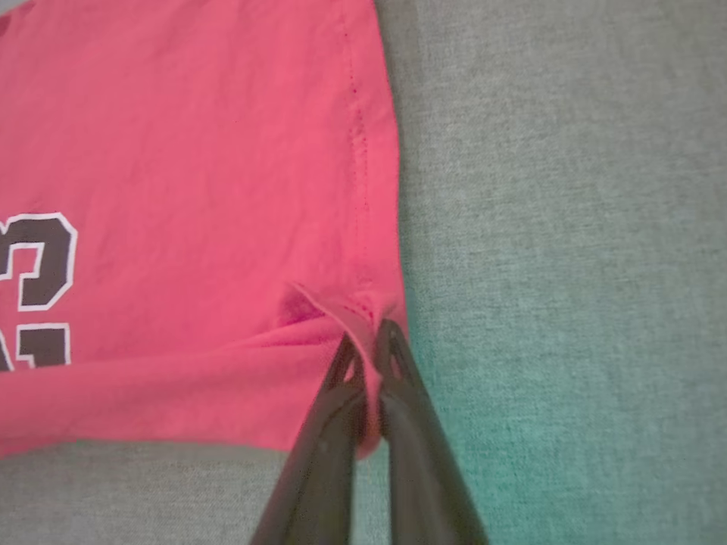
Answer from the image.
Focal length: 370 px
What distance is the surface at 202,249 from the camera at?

14.6 cm

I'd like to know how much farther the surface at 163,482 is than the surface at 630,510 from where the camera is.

3.0 cm

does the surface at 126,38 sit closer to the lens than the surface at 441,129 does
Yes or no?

No

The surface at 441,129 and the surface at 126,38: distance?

15.4 cm

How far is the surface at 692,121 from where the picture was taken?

12.4 cm

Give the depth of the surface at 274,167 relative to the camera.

14.7 cm

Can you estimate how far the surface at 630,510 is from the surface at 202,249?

17.3 cm

